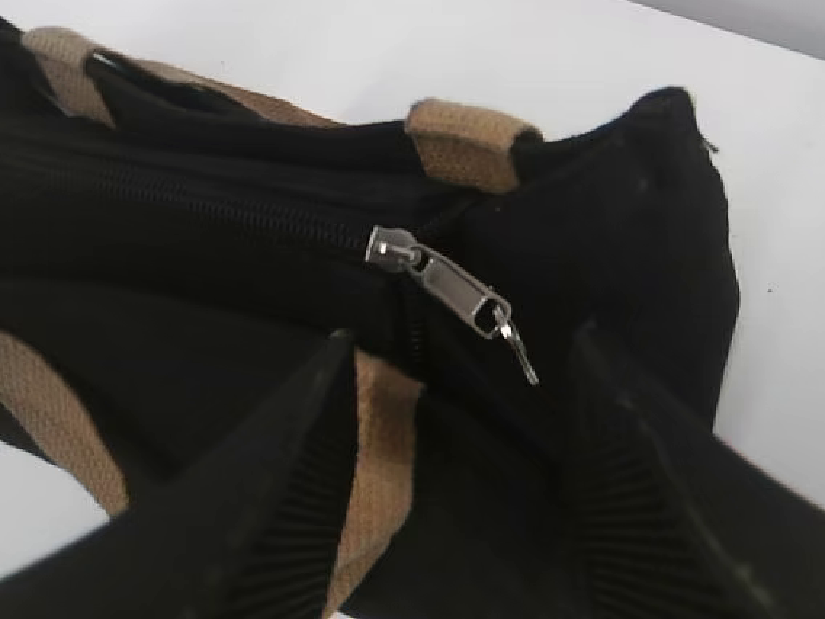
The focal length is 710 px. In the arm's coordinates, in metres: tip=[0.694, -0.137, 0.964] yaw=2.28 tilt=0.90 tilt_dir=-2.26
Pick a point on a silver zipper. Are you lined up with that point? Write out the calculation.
Silver zipper: pixel (435, 278)
Where the gripper would land, going straight down: (556, 504)
Gap right in the picture ≈ -0.005 m
Gap up in the picture ≈ 0.023 m
Picture right, in the arm's axes = (cos(yaw), sin(yaw)) = (cos(2.28), sin(2.28)) = (-0.651, 0.759)
Picture up, in the arm's axes = (-sin(yaw), cos(yaw)) = (-0.759, -0.651)
Move = gap right × picture right + gap up × picture up = -0.005 × (-0.651, 0.759) + 0.023 × (-0.759, -0.651) = (-0.014, -0.019) m
New position = tip + move = (0.694, -0.137) + (-0.014, -0.019) = (0.680, -0.156) m
Distance to move = √((-0.014)² + (-0.019)²) = 0.024 m
Lined up (within 0.02 m)? 0.024 ≥ 0.02, so no
